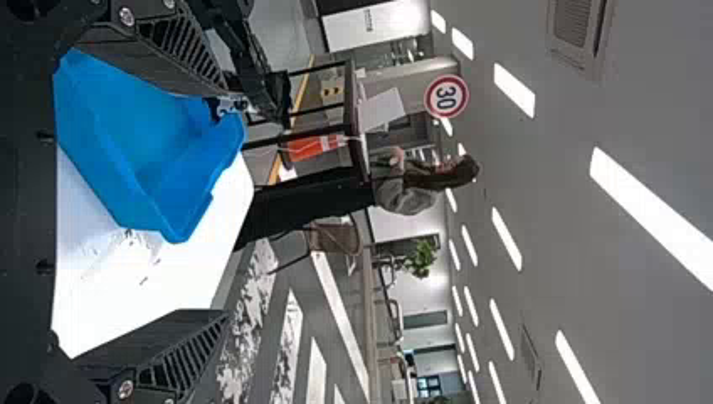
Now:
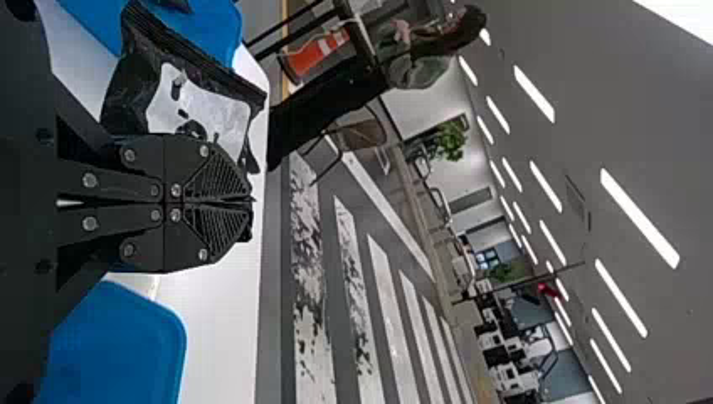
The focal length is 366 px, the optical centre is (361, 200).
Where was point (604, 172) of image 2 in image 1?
[560, 334]
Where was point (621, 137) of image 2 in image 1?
[580, 305]
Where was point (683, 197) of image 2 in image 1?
[633, 386]
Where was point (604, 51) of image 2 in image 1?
[575, 221]
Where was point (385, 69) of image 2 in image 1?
[376, 187]
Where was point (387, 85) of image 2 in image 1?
[375, 202]
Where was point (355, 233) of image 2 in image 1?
[300, 334]
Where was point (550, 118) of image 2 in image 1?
[517, 265]
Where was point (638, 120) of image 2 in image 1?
[598, 294]
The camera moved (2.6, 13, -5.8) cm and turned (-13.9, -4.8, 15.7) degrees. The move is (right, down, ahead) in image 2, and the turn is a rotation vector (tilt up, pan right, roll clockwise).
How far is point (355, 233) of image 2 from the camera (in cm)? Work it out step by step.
In image 1: (300, 334)
Lens distortion: small
Without the rotation = (300, 334) rotated by (13.9, 4.8, -15.7) degrees = (358, 247)
Disparity in y = 247 − 233 = 14 px
Pixels from centre = 247 − 200 = 47 px
Depth = (focal length × move down − pixels from centre × move ahead) ÷ disparity = (366 × 13 − 47 × (-5.8)) ÷ 14 = (4758 − (-272.6)) ÷ 14 = 5030.6 ÷ 14 = 359.3 cm
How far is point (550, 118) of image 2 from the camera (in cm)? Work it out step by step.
In image 1: (517, 265)
Lens distortion: small
Without the rotation = (517, 265) rotated by (13.9, 4.8, -15.7) degrees = (555, 127)
Disparity in y = 127 − 118 = 9 px, too small to triangulate
Estimated depth ≈ 473.2 cm
